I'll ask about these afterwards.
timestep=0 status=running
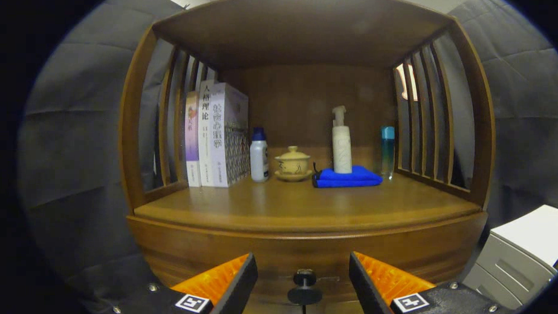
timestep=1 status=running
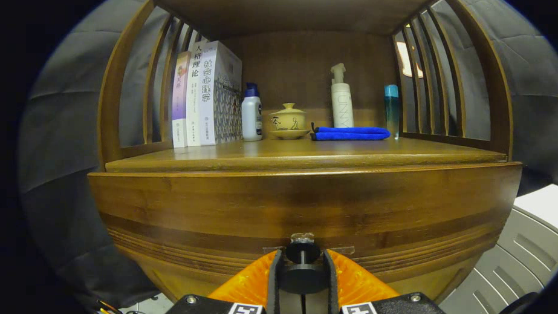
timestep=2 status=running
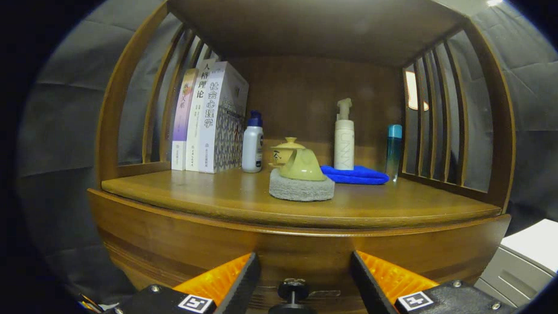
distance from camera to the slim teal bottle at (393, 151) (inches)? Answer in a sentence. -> I'd estimate 15.2 inches.
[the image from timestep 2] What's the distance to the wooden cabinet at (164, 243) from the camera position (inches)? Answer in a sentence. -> Its depth is about 5.7 inches.
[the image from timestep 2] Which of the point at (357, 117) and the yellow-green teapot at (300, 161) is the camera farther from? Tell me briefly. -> The point at (357, 117).
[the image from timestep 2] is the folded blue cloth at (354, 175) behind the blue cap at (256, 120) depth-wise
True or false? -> false
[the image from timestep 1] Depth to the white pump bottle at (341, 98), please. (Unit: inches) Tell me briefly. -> 15.8 inches, roughly.
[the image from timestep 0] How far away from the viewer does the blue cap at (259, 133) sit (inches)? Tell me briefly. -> Somewhere near 17.5 inches.
